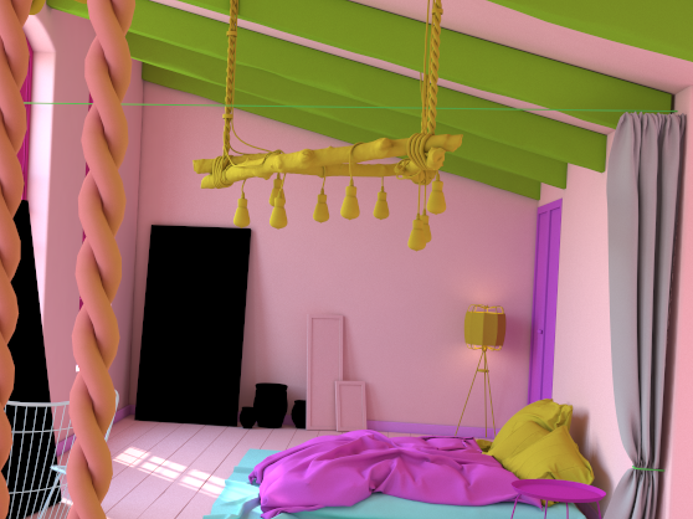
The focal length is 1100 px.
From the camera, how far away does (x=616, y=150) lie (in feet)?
21.3

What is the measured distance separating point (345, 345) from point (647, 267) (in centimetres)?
632

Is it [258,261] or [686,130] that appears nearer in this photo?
[686,130]

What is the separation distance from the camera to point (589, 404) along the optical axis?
347 inches

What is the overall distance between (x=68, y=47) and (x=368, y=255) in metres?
4.35

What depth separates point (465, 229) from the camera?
1240 cm

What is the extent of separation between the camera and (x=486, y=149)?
415 inches

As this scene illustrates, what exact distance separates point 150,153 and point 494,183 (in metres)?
3.88

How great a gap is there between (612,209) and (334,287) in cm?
619

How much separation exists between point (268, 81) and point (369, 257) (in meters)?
2.69

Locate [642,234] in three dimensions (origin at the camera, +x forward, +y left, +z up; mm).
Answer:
(6445, -1673, 143)

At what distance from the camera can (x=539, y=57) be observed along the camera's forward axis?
22.0 ft

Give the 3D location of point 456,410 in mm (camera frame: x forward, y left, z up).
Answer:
(12390, -1213, -1680)

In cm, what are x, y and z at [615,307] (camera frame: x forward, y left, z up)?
(650, -154, -28)

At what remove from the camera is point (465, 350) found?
12.4 metres

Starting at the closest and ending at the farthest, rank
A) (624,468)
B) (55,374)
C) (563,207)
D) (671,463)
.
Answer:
(671,463) < (624,468) < (55,374) < (563,207)

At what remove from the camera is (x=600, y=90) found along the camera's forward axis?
264 inches

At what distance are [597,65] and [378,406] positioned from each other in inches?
260

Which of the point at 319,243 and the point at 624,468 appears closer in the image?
the point at 624,468

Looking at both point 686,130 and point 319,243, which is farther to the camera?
point 319,243

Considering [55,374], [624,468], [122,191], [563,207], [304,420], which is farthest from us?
[304,420]

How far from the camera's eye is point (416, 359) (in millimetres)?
12403

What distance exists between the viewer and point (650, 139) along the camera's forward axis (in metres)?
6.42
